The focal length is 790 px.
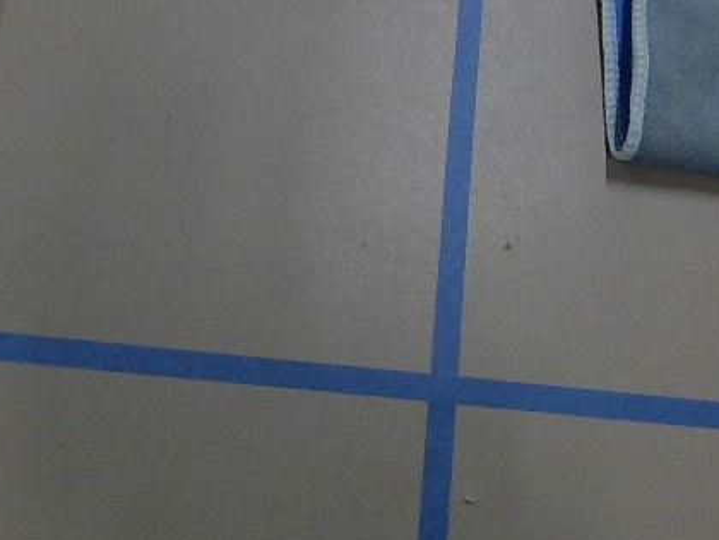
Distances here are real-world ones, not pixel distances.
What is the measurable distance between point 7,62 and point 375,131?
0.144 metres

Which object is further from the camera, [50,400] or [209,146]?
[209,146]

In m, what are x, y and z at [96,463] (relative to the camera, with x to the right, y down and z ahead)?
(-0.088, 0.065, 0.266)

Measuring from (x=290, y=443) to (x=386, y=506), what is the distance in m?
0.039

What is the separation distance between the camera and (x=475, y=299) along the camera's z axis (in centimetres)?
29.0

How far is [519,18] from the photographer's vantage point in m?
0.328

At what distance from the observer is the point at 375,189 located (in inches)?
11.88

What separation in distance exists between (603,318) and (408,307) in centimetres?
7.3

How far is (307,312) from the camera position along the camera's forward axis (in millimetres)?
286

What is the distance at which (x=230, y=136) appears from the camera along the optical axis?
1.004 feet

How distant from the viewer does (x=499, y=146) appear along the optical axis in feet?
1.016

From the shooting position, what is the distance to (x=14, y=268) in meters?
0.286

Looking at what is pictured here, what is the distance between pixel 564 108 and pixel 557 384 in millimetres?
112

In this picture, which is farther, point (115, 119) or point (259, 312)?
point (115, 119)

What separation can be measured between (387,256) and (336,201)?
0.094 feet

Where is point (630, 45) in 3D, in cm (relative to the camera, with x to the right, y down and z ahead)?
(10.9, -9.0, 31.9)

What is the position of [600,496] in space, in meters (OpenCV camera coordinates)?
(0.083, 0.078, 0.269)

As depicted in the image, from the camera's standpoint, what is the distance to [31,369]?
27.5 centimetres

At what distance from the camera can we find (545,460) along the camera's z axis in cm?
27.3

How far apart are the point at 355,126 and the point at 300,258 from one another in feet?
0.190
